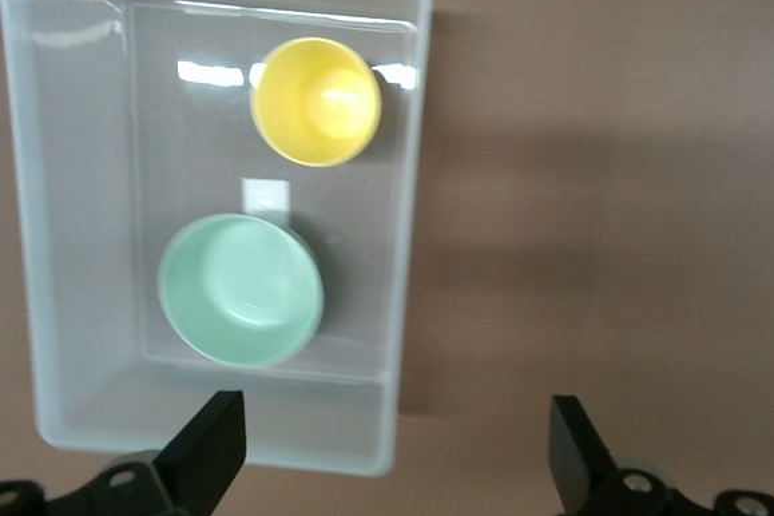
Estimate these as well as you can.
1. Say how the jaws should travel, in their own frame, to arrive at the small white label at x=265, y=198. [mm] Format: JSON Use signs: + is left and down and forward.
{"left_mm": 125, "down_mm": -63, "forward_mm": 260}
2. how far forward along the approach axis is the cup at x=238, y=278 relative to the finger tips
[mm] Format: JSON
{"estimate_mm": 267}
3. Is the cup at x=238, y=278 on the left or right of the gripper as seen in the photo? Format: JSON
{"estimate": "left"}
